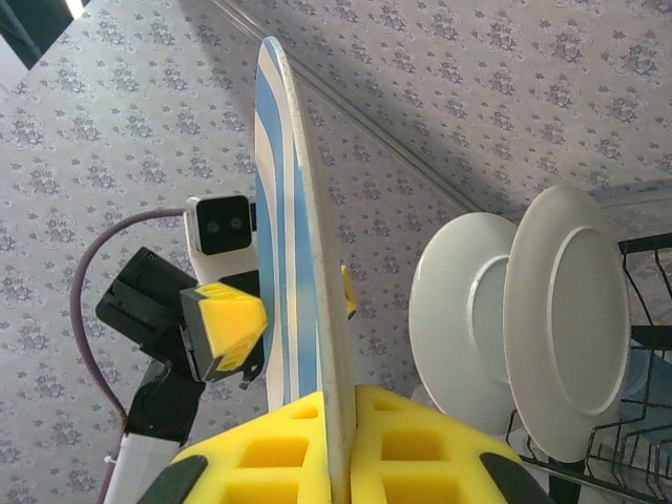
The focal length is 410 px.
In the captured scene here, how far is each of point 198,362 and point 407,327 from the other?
0.745m

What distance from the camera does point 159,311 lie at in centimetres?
34.7

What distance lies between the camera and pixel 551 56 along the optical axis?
1.852 ft

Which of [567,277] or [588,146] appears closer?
[567,277]

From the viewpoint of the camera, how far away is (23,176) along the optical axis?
2.290ft

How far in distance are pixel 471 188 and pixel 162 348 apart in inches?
31.91

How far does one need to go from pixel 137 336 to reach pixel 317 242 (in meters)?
0.348

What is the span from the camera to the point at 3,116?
2.274 ft

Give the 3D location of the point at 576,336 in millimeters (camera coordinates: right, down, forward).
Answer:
(164, 58, 279)

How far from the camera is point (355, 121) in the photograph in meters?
0.908

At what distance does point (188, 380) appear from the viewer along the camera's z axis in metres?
0.370

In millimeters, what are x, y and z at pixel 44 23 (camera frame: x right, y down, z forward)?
(-2267, -1773, 3148)

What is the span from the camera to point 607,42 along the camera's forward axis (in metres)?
0.511

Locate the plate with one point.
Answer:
(299, 264)

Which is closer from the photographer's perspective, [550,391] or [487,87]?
[550,391]

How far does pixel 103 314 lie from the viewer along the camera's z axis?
0.355m

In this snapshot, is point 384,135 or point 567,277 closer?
point 567,277

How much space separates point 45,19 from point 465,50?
3825 mm
